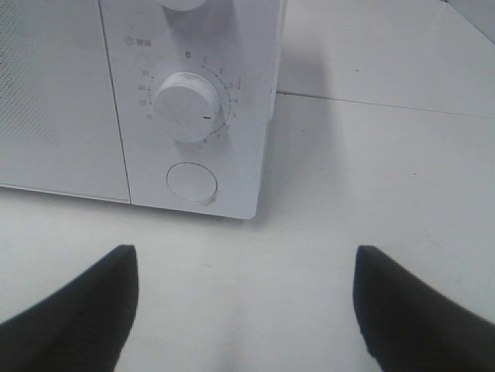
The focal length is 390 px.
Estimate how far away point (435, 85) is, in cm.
56.0
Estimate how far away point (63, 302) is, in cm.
8.2
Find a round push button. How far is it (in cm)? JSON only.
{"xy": [192, 183], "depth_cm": 26.7}
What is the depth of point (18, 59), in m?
0.229
